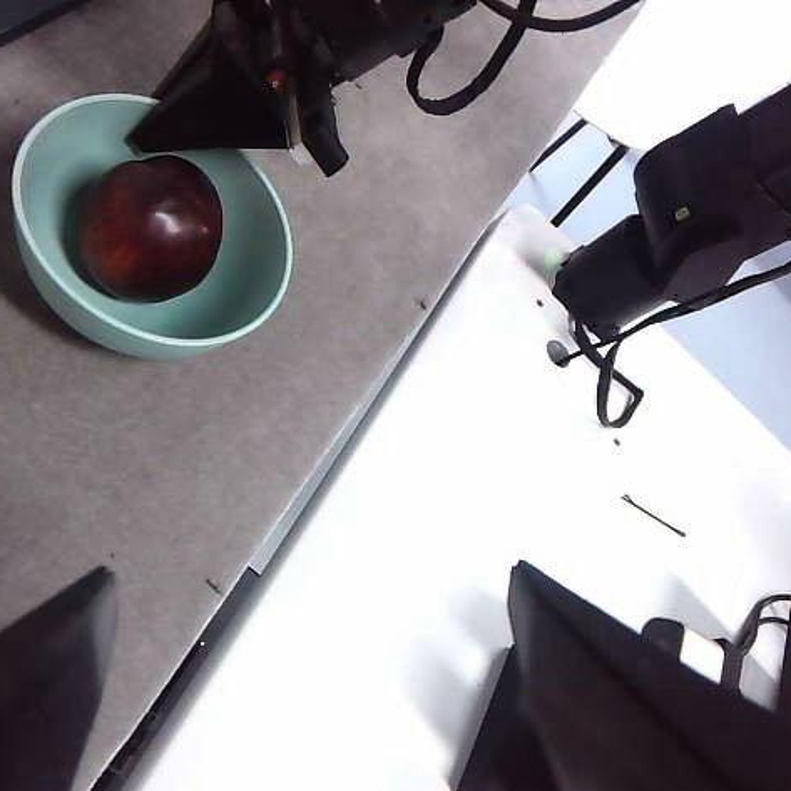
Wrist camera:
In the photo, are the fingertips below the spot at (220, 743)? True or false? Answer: False.
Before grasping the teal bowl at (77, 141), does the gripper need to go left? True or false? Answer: True.
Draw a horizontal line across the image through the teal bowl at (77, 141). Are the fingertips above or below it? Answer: Below.
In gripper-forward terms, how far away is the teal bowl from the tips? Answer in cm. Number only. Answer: 24.9
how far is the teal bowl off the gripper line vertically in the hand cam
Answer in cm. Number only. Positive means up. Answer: 6.1
